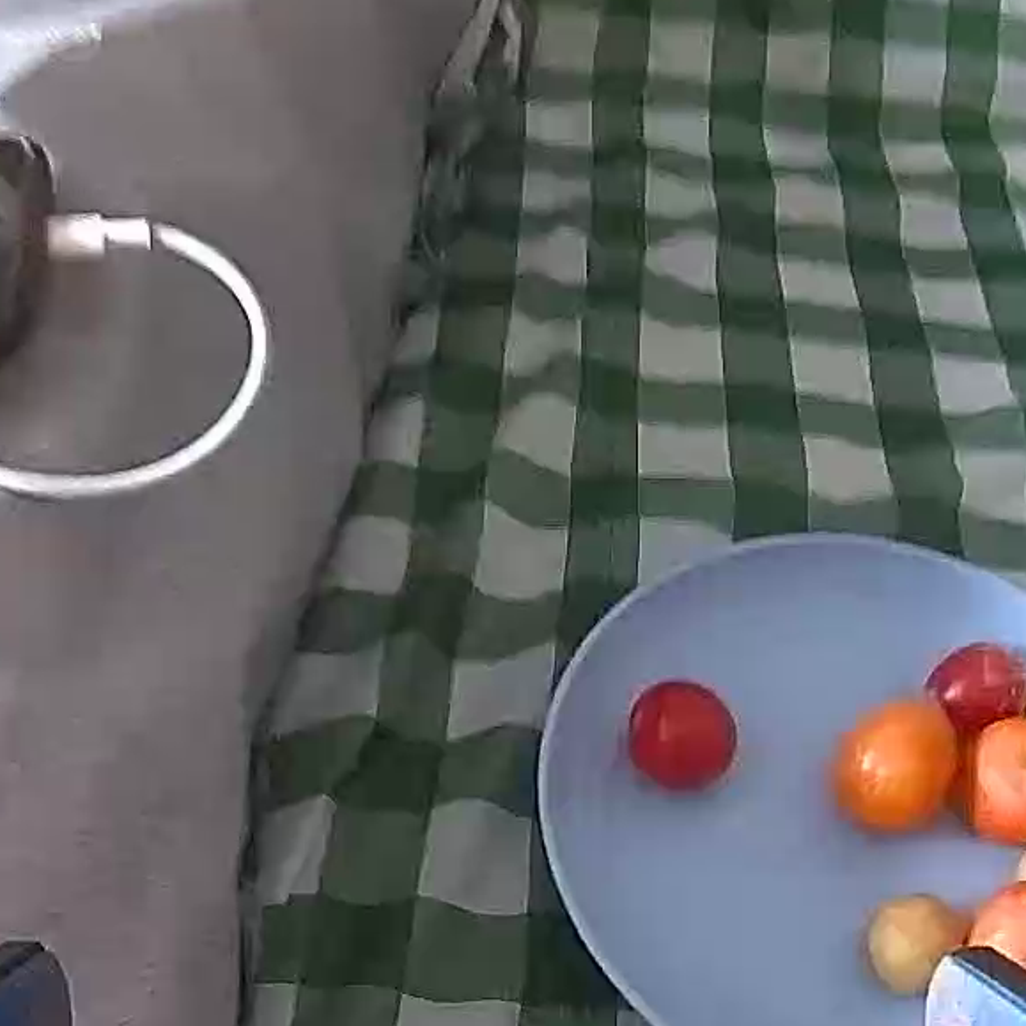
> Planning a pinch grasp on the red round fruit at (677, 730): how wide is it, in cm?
About 3 centimeters across.
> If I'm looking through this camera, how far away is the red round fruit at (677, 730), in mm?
It's about 351 millimeters away.
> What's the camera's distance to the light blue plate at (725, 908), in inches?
It's 13 inches away.
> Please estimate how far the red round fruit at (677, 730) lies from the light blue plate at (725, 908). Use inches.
About 2 inches apart.
